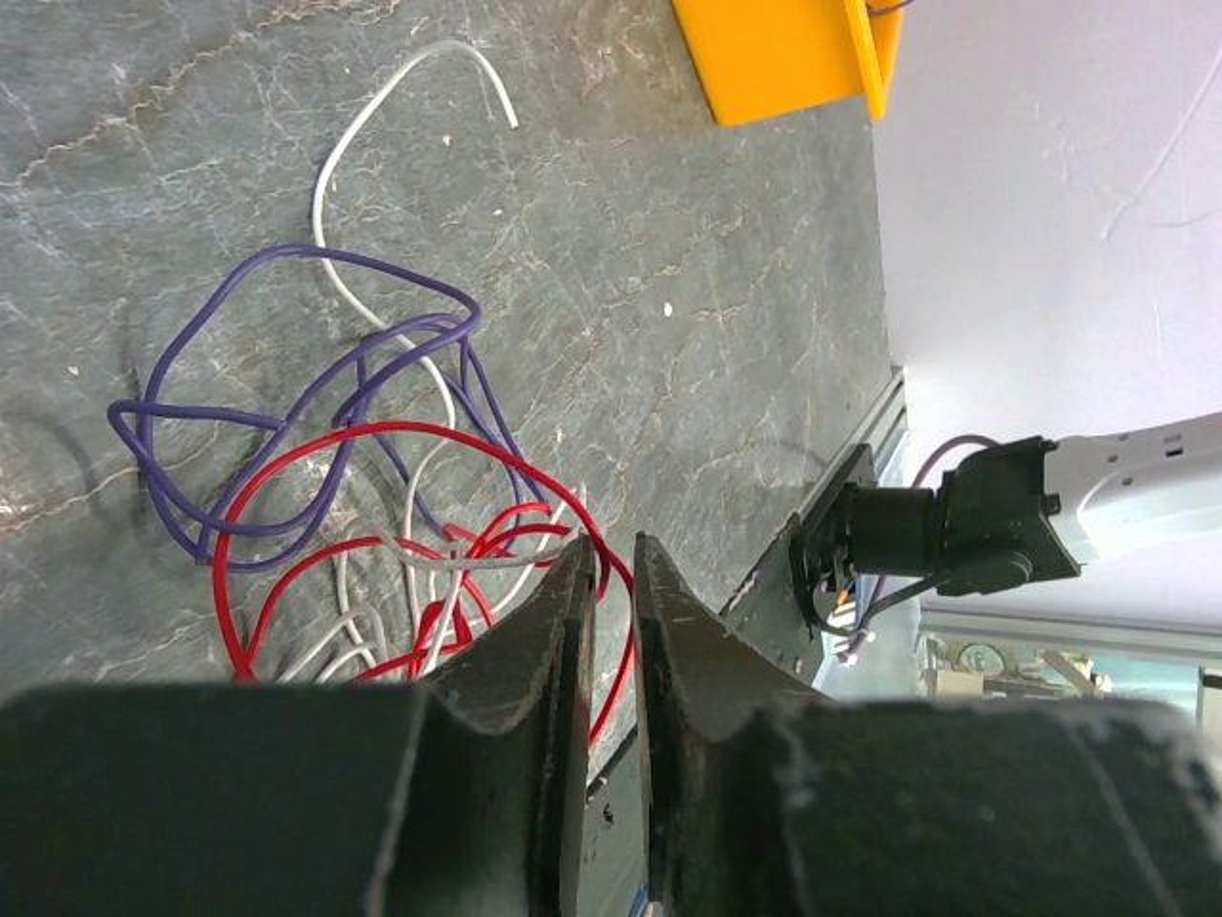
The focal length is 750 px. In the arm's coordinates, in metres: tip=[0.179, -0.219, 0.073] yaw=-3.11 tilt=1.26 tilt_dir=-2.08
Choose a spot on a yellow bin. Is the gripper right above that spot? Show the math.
Yellow bin: pixel (770, 58)
Where the gripper would land: (377, 553)
Gap right in the image ≈ 0.178 m
Gap up in the image ≈ 0.214 m
Image right, in the arm's axes = (cos(yaw), sin(yaw)) = (cos(-3.11), sin(-3.11)) = (-1.000, -0.032)
Image up, in the arm's axes = (-sin(yaw), cos(yaw)) = (0.032, -1.000)
Move = gap right × image right + gap up × image up = 0.178 × (-1.000, -0.032) + 0.214 × (0.032, -1.000) = (-0.171, -0.220) m
Goal = tip + move = (0.179, -0.219) + (-0.171, -0.220) = (0.008, -0.439) m
Distance to move = √((-0.171)² + (-0.220)²) = 0.279 m
Lined up (within 0.02 m)? 0.279 ≥ 0.02, so no
